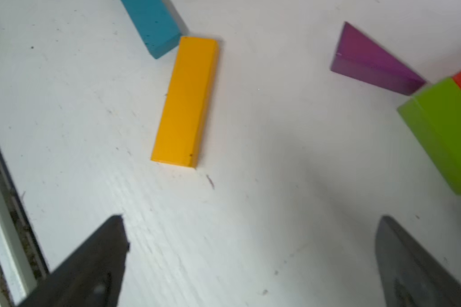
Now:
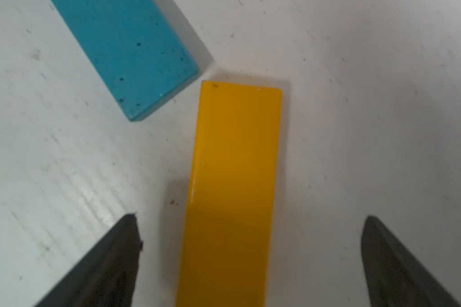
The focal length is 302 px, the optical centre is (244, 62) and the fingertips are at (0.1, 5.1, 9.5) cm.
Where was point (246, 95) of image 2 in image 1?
[198, 41]
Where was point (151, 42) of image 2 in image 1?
[161, 21]
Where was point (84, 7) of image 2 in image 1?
[136, 9]
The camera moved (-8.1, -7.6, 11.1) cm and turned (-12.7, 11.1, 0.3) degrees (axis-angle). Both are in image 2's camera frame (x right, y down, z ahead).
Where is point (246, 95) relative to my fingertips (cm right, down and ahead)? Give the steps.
Match in image 1: (198, 41)
Lens distortion: small
Without the rotation = (198, 41) rotated by (12.7, -11.1, -0.3) degrees = (132, -31)
Shift in y = -31 - 95 = -126 px
Pixels from centre = -31 - 62 = -93 px
Depth = (focal length * move down - pixels from centre * move ahead) / shift = (302 * (-7.6) - (-93) * 11.1) / (-126) = (-2295.2 - (-1032.3)) / (-126) = -1262.9 / (-126) = 10.0 cm
Right of the camera = (x - centre x) * depth / focal length = (246 - 244) * 10.0 / 302 = 0.1 cm
Down from the camera = (y - centre y) * depth / focal length = (95 - 62) * 10.0 / 302 = 1.1 cm
From the fingertips = (right, down, depth) - fingertips = (0.1, 1.1, 10.0) - (0.1, 5.1, 9.5) = (0.0, -4.0, 0.5) cm
Is that point where the fingertips would close? no
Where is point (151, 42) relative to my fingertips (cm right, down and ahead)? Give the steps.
Match in image 1: (161, 21)
Lens distortion: small
Without the rotation = (161, 21) rotated by (12.7, -11.1, -0.3) degrees = (86, -56)
Shift in y = -56 - 42 = -98 px
Pixels from centre = -56 - 62 = -118 px
Depth = (focal length * move down - pixels from centre * move ahead) / shift = (302 * (-7.6) - (-118) * 11.1) / (-98) = (-2295.2 - (-1309.8)) / (-98) = -985.4 / (-98) = 10.1 cm
Right of the camera = (x - centre x) * depth / focal length = (151 - 244) * 10.1 / 302 = -3.1 cm
Down from the camera = (y - centre y) * depth / focal length = (42 - 62) * 10.1 / 302 = -0.7 cm
From the fingertips = (right, down, depth) - fingertips = (-3.1, -0.7, 10.1) - (0.1, 5.1, 9.5) = (-3.2, -5.8, 0.6) cm
Is that point where the fingertips would close? no
